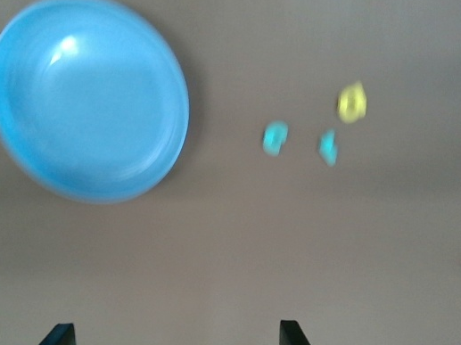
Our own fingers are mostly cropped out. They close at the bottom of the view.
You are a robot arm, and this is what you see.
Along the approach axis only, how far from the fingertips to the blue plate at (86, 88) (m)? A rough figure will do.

0.20

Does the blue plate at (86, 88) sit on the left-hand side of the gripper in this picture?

Yes

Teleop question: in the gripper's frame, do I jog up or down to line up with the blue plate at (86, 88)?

up

